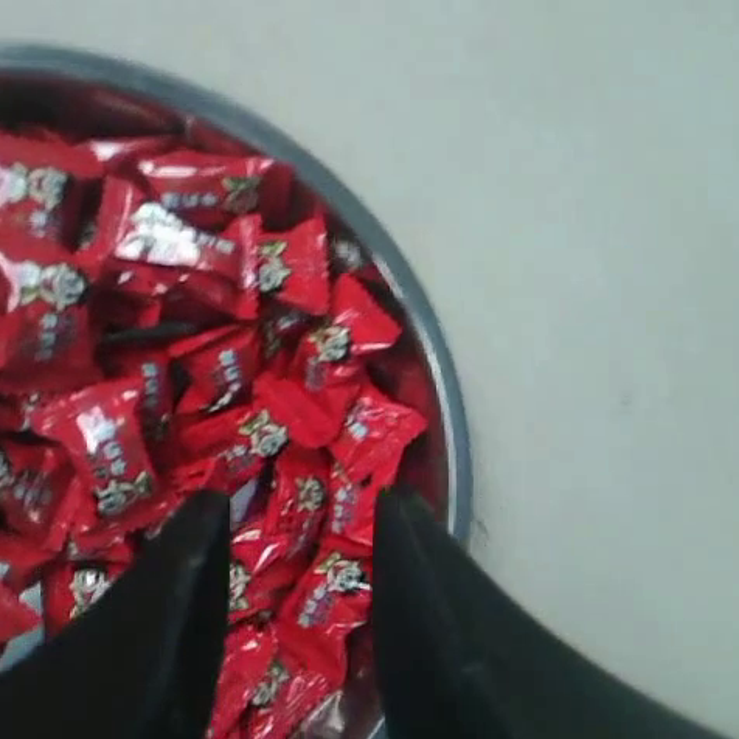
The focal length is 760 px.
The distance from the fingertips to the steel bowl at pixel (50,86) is 14 centimetres.
